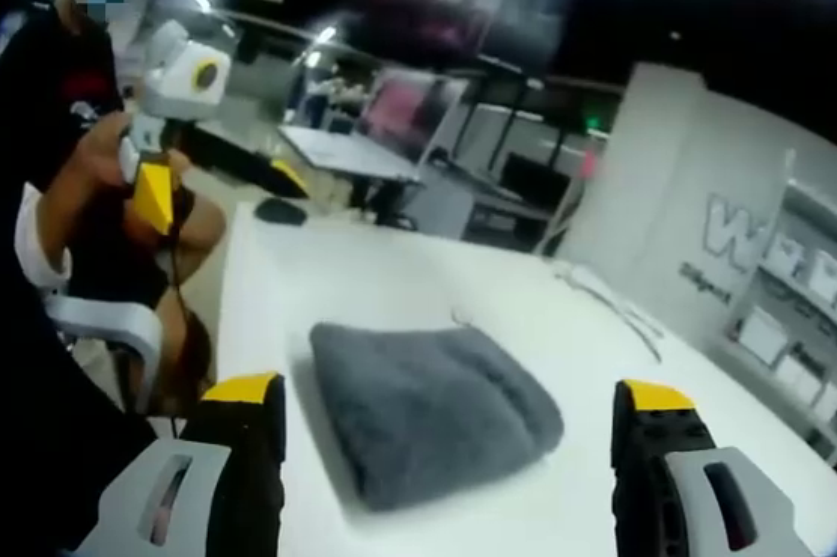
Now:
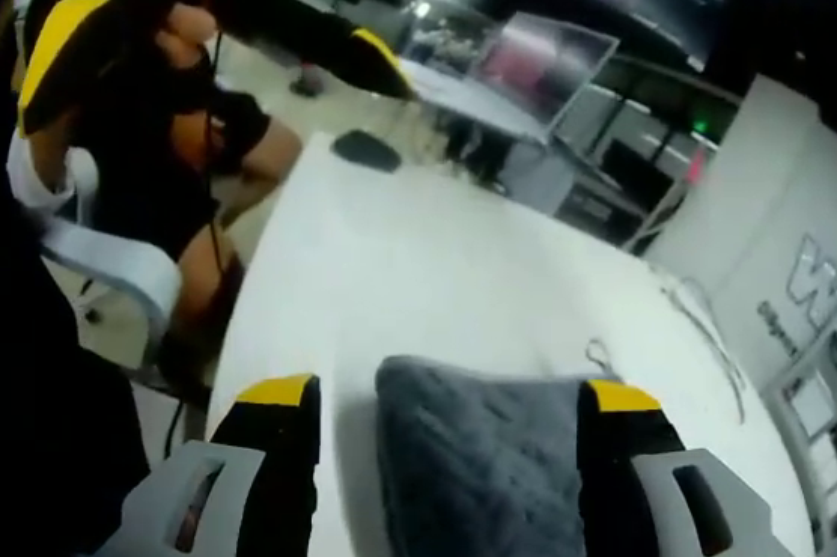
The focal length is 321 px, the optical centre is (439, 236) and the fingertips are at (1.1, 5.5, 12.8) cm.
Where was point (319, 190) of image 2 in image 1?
[252, 249]
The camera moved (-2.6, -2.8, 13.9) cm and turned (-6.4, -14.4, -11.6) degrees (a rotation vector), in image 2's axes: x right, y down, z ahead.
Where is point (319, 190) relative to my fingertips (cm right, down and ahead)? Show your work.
In image 1: (252, 249)
Lens distortion: too large to triangulate
Depth by eye ≈ 32.6 cm
Right of the camera ≈ -12.9 cm
Down from the camera ≈ -5.0 cm
From the fingertips = (right, down, depth) - fingertips = (-12.9, -5.0, 32.6) - (1.1, 5.5, 12.8) = (-14.0, -10.5, 19.8) cm
Between the fingers? no
